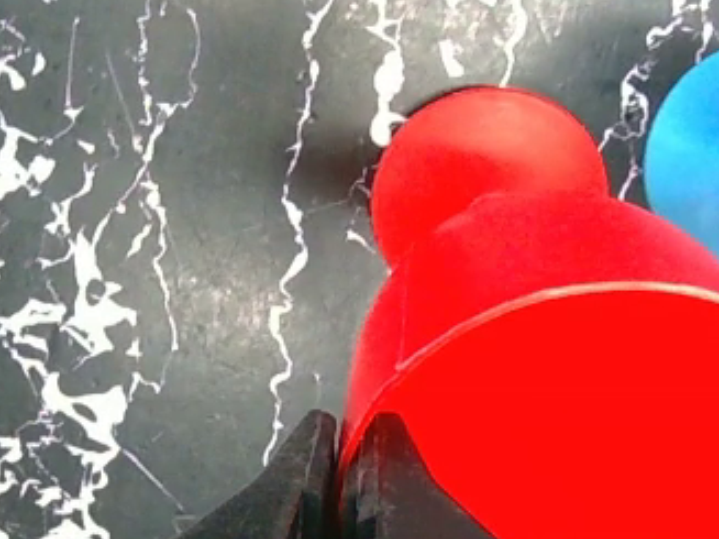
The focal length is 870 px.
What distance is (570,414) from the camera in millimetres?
179

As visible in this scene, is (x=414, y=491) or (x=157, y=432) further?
(x=157, y=432)

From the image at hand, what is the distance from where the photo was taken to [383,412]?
0.452ft

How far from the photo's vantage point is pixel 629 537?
0.520 feet

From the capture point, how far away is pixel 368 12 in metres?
0.264

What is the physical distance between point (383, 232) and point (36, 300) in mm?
113

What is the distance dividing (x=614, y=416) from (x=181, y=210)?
6.17 inches

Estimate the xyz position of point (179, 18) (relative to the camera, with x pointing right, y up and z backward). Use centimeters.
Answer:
(-5.3, 7.3, -26.0)

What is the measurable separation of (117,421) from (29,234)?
2.70 inches

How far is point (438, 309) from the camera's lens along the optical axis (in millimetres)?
128

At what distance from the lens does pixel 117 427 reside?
294 mm

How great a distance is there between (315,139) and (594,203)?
0.140m

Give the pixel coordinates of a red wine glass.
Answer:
(612,388)

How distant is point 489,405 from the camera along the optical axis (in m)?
0.184

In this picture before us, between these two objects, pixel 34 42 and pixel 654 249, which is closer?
pixel 654 249

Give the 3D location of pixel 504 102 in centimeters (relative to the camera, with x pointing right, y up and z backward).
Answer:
(4.5, 5.1, -26.7)

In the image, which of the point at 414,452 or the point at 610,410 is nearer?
the point at 414,452

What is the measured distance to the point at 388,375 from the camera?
0.409 ft
